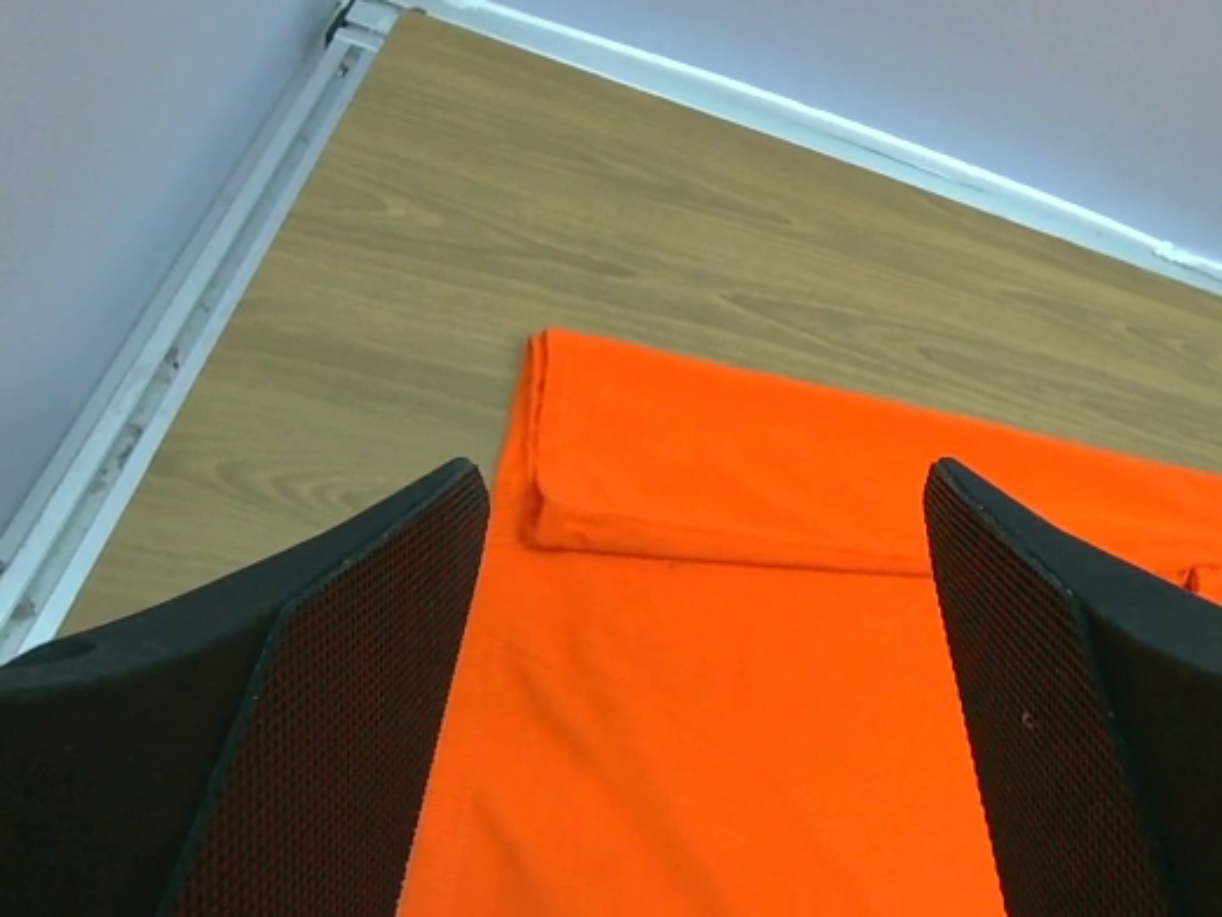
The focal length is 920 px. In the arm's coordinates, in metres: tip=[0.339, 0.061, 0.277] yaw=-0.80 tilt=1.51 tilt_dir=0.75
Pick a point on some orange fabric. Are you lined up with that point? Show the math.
Orange fabric: pixel (702, 718)
Where the gripper would land if it went straight down: (507, 785)
Error right in the image ≈ 0.077 m
Error up in the image ≈ 0.031 m
Image right, in the arm's axes = (cos(yaw), sin(yaw)) = (cos(-0.80), sin(-0.80)) = (0.697, -0.717)
Image up, in the arm's axes = (-sin(yaw), cos(yaw)) = (0.717, 0.697)
Move = error right × image right + error up × image up = 0.077 × (0.697, -0.717) + 0.031 × (0.717, 0.697) = (0.076, -0.034) m
Goal = tip + move = (0.339, 0.061) + (0.076, -0.034) = (0.415, 0.027) m
Length of the move = √(0.076² + (-0.034)²) = 0.083 m
Lined up (within 0.02 m)? 0.083 ≥ 0.02, so no
